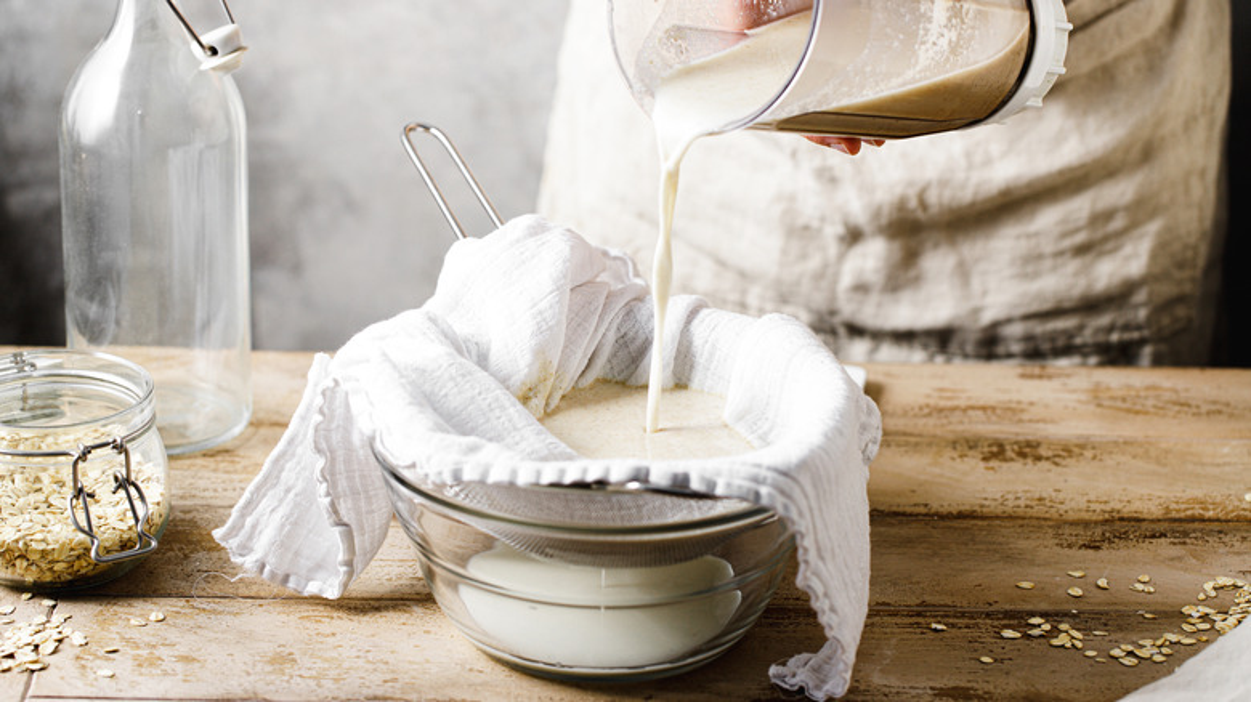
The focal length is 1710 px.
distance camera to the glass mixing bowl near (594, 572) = 82.8cm
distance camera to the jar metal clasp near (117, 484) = 92.6cm
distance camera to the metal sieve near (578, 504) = 81.2cm
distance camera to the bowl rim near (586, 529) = 80.8cm
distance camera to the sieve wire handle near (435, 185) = 110.5cm
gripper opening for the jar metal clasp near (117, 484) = 4.1cm
